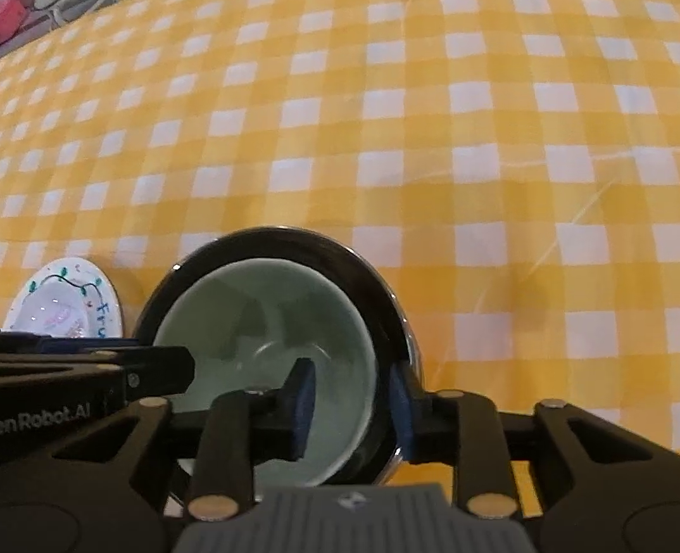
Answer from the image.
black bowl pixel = (x=362, y=268)
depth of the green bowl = 18 cm
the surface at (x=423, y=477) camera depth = 21 cm
